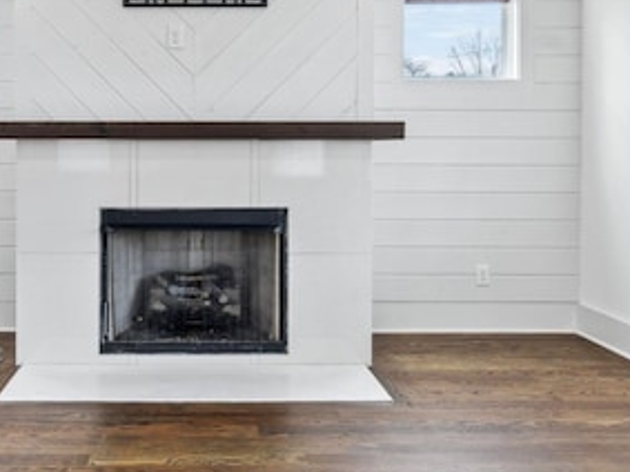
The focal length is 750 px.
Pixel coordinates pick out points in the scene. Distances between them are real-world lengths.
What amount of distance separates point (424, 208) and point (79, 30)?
216cm

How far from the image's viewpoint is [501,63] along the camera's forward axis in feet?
14.5

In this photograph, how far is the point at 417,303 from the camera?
4.44 metres

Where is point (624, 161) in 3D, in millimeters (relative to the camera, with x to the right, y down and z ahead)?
(1534, -395, 4056)

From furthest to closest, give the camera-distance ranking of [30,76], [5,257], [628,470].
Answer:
[5,257], [30,76], [628,470]

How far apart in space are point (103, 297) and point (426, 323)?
1.89 m

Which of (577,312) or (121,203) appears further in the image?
(577,312)

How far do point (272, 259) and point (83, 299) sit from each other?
920 mm

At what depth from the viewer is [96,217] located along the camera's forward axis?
11.2ft

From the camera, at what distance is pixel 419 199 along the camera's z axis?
4376 millimetres

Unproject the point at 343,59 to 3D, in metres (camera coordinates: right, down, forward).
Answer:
(0.13, -0.84, 3.54)

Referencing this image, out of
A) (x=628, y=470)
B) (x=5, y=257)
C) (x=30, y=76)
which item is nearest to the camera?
(x=628, y=470)

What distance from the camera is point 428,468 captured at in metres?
2.60

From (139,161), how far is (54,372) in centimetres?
104

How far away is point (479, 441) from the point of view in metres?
2.85

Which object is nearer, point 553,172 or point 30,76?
point 30,76

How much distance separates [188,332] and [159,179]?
76 centimetres

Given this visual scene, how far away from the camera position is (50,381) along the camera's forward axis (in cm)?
321

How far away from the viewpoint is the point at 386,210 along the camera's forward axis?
434 cm

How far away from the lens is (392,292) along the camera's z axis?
4.42 metres

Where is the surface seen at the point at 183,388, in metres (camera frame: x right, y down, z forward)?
(-0.58, 0.65, 3.26)

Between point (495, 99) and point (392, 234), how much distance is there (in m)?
0.95

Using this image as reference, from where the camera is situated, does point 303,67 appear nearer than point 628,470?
No
